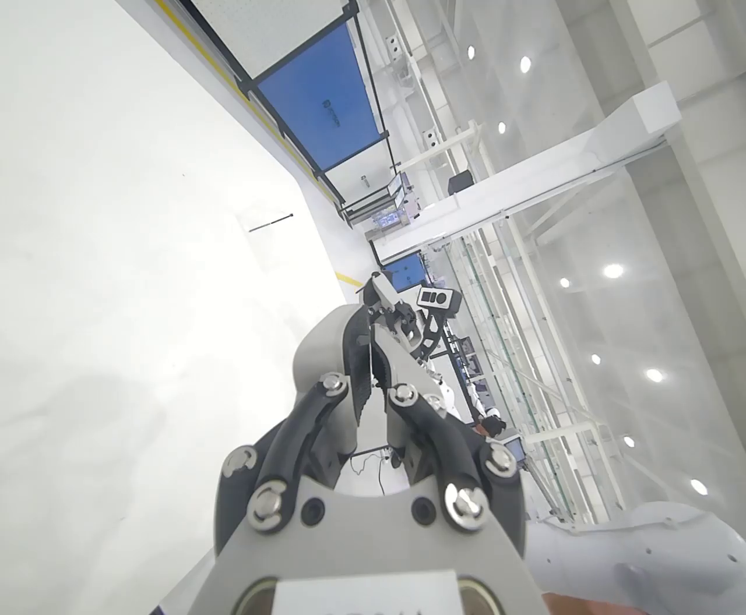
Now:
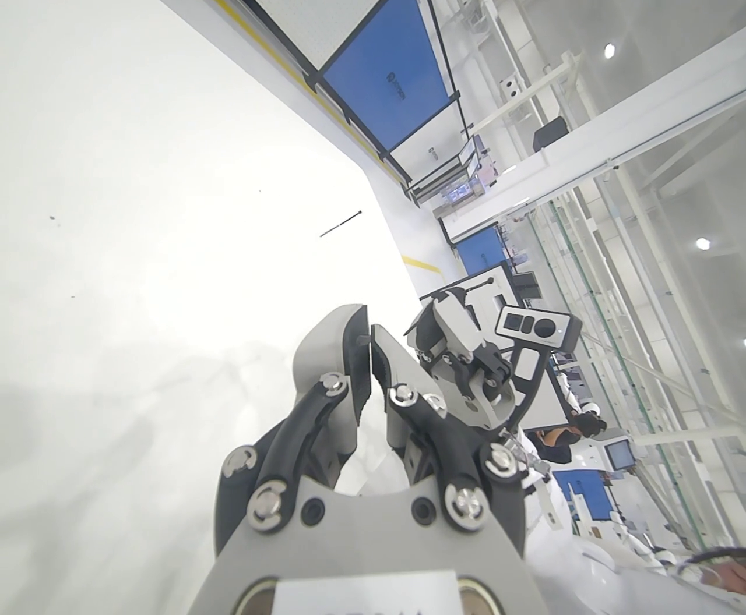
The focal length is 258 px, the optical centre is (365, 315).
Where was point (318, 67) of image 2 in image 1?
[252, 77]
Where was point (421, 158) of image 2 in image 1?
[354, 183]
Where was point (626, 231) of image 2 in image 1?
[515, 268]
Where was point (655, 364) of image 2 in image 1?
[538, 375]
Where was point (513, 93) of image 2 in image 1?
[432, 143]
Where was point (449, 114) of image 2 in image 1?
[379, 149]
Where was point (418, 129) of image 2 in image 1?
[353, 157]
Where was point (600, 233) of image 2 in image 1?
[498, 268]
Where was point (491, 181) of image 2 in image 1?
[415, 214]
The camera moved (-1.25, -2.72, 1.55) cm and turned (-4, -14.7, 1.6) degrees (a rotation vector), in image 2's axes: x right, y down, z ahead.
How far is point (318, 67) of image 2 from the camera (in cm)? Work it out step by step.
Match in image 1: (252, 77)
Lens distortion: small
Corrected for the turn = (252, 77) rotated by (4, 14.7, -1.6) degrees = (313, 65)
Disparity in x = 313 - 318 = -5 px, too small to triangulate
Depth by eye ≈ 166.8 cm
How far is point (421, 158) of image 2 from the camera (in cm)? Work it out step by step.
Match in image 1: (354, 183)
Lens distortion: small
Corrected for the turn = (354, 183) rotated by (4, 14.7, -1.6) degrees = (418, 156)
Disparity in x = 418 - 421 = -3 px, too small to triangulate
Depth by eye ≈ 268.6 cm
